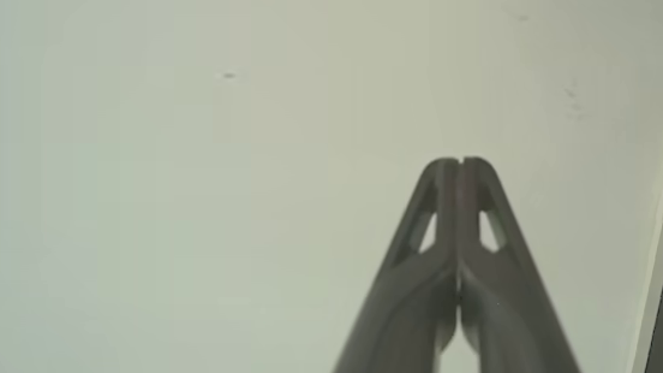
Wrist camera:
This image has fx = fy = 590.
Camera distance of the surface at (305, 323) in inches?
~31.7 inches
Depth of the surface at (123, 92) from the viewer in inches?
~26.5 inches
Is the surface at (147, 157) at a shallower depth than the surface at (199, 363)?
Yes
